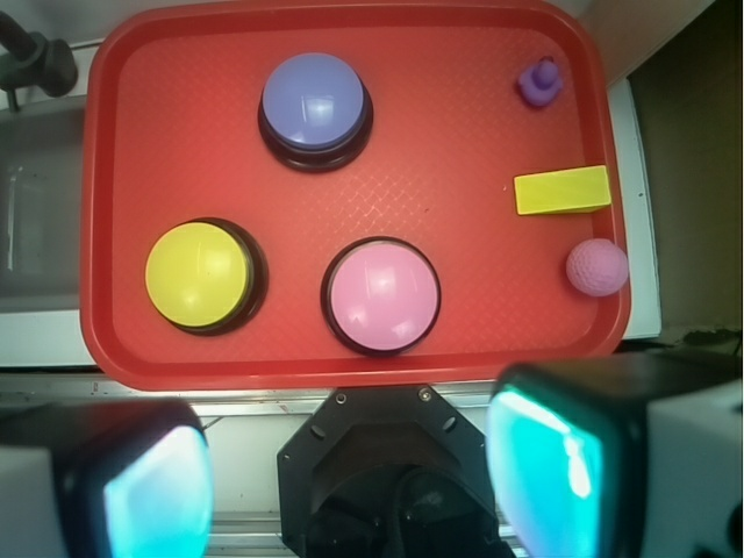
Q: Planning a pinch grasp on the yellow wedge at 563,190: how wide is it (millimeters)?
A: roughly 32mm
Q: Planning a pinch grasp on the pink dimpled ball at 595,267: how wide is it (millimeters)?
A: roughly 42mm
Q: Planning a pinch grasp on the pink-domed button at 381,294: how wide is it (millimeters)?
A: roughly 83mm
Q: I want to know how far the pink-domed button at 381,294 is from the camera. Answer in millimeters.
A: roughly 264mm
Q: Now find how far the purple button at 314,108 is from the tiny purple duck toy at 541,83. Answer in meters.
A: roughly 0.178m
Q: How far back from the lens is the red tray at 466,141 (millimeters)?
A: roughly 304mm
